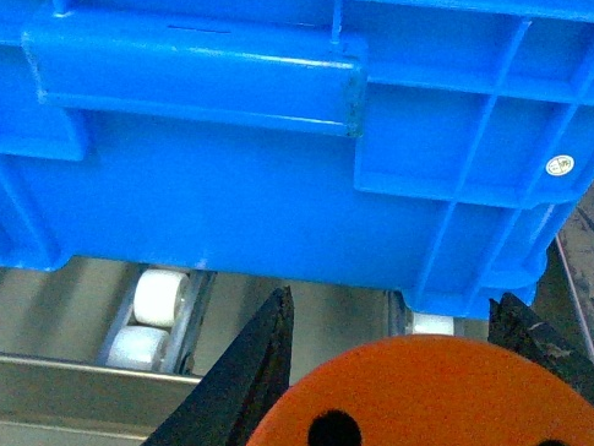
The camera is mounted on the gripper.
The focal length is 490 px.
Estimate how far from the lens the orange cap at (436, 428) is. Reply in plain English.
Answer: The orange cap at (436, 428) lies at roughly 5.8 centimeters from the camera.
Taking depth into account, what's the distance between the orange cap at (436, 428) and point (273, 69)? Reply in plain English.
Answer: Straight-line distance, the orange cap at (436, 428) to point (273, 69): 10.7 centimeters.
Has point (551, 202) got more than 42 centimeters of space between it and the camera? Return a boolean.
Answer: False
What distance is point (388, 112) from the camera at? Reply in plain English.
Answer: From the viewpoint of this photo, point (388, 112) is 15.9 centimeters away.
